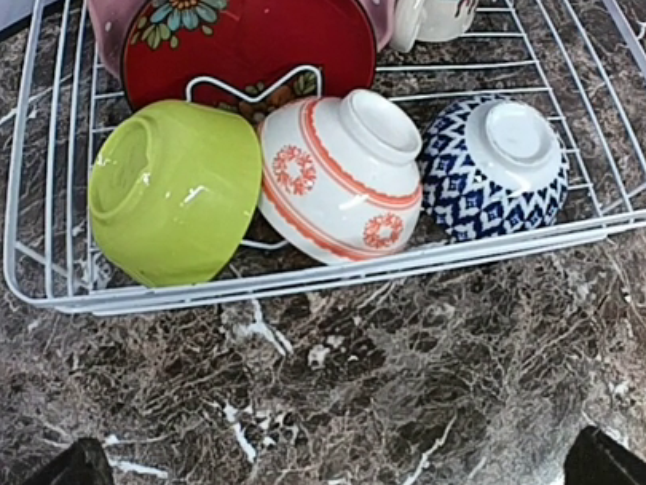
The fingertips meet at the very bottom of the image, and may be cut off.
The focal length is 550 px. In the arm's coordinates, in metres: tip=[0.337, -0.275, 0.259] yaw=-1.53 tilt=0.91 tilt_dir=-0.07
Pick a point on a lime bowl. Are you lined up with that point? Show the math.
Lime bowl: pixel (174, 187)
Spot straight below the gripper: (287, 454)
Offset right in the picture ≈ -0.060 m
Offset up in the picture ≈ 0.122 m
Picture right, in the arm's axes = (cos(yaw), sin(yaw)) = (cos(-1.53), sin(-1.53)) = (0.041, -0.999)
Picture up, in the arm's axes = (-sin(yaw), cos(yaw)) = (0.999, 0.041)
Move = offset right × picture right + offset up × picture up = -0.060 × (0.041, -0.999) + 0.122 × (0.999, 0.041) = (0.119, 0.065) m
Target = tip + move = (0.337, -0.275) + (0.119, 0.065) = (0.456, -0.210) m
Length of the move = √(0.119² + 0.065²) = 0.136 m
Lined up (within 0.02 m)? 0.136 ≥ 0.02, so no
